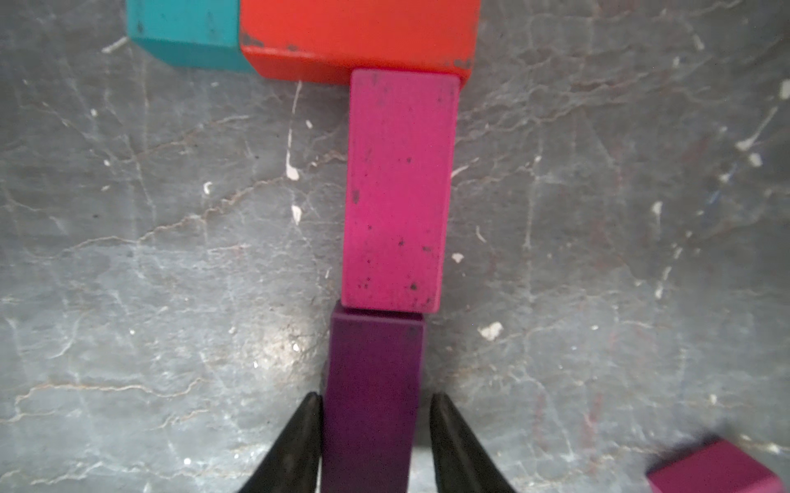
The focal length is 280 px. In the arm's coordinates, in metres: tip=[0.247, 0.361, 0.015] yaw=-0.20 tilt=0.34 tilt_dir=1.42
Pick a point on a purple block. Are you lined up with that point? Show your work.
Purple block: at (373, 354)
Where the gripper would land: (382, 404)
Gap right in the image: about -0.002 m
Gap up in the image: about 0.023 m
Image right, in the arm's axes = (cos(yaw), sin(yaw)) = (cos(-0.20), sin(-0.20)) = (0.980, -0.199)
Image up, in the arm's axes = (-sin(yaw), cos(yaw)) = (0.199, 0.980)
Move = gap right * image right + gap up * image up = -0.002 * (0.980, -0.199) + 0.023 * (0.199, 0.980) = (0.003, 0.023) m
Target = tip + move = (0.247, 0.361) + (0.003, 0.023) = (0.250, 0.384) m
Distance to move = sqrt(0.003^2 + 0.023^2) = 0.023 m
Lined up (within 0.02 m)? 0.023 >= 0.02, so no
